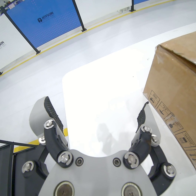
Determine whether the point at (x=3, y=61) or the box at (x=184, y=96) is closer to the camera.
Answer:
box at (x=184, y=96)
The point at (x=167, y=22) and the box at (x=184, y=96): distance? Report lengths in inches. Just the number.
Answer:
99
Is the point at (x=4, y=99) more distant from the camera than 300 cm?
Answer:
no
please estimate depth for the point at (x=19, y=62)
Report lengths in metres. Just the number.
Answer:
2.38
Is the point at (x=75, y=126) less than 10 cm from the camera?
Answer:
no
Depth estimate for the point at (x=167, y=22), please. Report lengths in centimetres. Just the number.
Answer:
168
